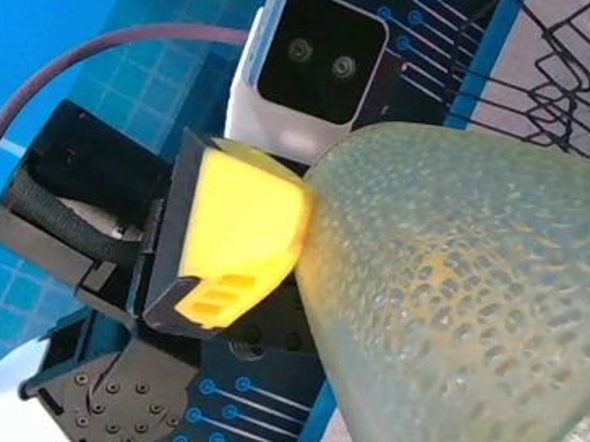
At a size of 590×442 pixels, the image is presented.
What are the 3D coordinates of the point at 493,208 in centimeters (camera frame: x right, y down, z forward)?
(3.0, -0.2, 9.4)

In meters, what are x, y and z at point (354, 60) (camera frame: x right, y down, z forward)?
(0.022, -0.058, 0.231)

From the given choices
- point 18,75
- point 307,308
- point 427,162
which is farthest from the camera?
point 18,75

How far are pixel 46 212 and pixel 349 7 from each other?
149 millimetres

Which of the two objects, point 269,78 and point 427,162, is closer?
point 427,162

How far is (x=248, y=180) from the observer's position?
156 millimetres

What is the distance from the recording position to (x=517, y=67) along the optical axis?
0.70 metres

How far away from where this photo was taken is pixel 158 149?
2.343ft

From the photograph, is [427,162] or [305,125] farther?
[305,125]

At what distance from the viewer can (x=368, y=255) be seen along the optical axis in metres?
0.11

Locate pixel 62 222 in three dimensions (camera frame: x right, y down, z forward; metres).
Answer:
(-0.098, 0.001, 0.271)

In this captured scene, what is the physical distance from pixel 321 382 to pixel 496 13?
529 mm

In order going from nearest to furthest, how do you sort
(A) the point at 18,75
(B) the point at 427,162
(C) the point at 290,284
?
(B) the point at 427,162
(C) the point at 290,284
(A) the point at 18,75

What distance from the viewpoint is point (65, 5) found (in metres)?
0.68

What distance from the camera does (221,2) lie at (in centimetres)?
72.7

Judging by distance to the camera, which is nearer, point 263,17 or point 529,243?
point 529,243

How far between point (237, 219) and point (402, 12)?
27.85 inches

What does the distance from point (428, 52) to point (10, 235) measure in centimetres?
64.8

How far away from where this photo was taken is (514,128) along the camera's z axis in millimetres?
650

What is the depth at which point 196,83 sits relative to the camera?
0.72 m

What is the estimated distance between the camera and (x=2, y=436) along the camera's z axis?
305 millimetres

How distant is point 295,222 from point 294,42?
0.318 feet

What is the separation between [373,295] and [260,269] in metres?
0.05
